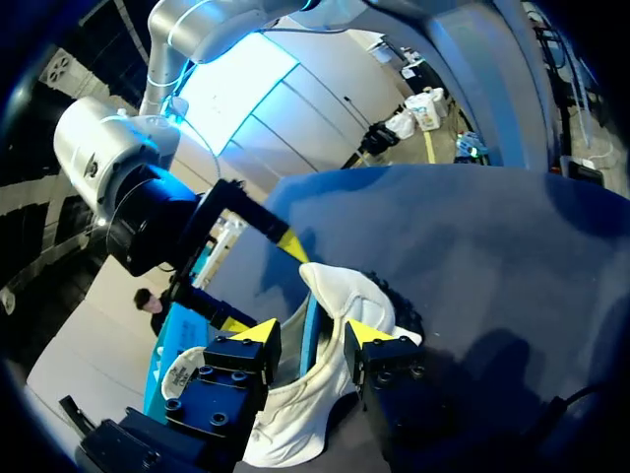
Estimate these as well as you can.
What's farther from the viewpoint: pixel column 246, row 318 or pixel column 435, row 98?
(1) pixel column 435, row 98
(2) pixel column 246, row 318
1
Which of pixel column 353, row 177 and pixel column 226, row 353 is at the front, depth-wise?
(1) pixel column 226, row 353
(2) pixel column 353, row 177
1
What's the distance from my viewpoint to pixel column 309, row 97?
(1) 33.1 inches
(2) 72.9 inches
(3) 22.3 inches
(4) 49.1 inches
2
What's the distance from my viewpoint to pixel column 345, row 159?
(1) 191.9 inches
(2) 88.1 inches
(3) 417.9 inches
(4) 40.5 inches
2
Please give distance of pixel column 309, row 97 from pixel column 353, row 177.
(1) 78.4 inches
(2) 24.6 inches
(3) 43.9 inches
1
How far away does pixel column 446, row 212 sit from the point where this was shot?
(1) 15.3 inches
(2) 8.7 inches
2
